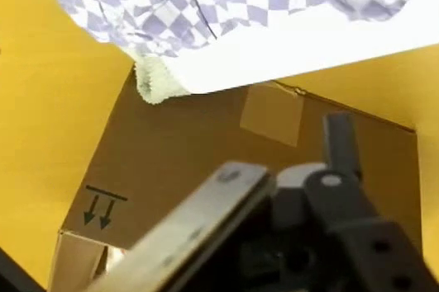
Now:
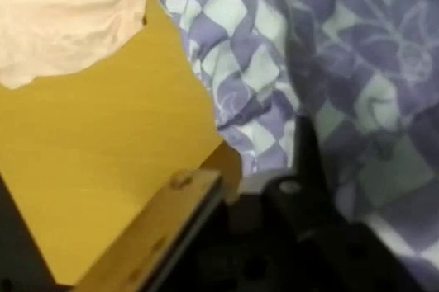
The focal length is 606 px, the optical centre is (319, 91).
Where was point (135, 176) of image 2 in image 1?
[60, 185]
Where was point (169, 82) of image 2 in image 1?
[44, 99]
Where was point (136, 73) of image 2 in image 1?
[14, 95]
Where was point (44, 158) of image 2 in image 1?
out of view
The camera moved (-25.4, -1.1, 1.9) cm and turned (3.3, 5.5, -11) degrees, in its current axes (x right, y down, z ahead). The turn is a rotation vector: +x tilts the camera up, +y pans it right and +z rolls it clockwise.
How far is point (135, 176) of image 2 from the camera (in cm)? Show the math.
Same point in image 1: (60, 185)
Lens distortion: small
Without the rotation = (60, 185) rotated by (-3.3, -5.5, 11) degrees = (-32, 166)
Disparity in x = -32 - 135 = -167 px
Pixels from centre = -32 - 319 = -351 px
Depth = (focal length · move right - pixels from centre · move ahead) / disparity = (606 · (-25.4) - (-351) · 1.9) / (-167) = (-15392.4 - (-666.9)) / (-167) = -14725.5 / (-167) = 88.2 cm
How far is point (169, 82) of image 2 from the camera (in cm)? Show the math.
Same point in image 1: (44, 99)
Lens distortion: small
Without the rotation = (44, 99) rotated by (-3.3, -5.5, 11) degrees = (-29, 74)
Disparity in x = -29 - 169 = -198 px
Pixels from centre = -29 - 319 = -348 px
Depth = (focal length · move right - pixels from centre · move ahead) / disparity = (606 · (-25.4) - (-348) · 1.9) / (-198) = (-15392.4 - (-661.2)) / (-198) = -14731.2 / (-198) = 74.4 cm
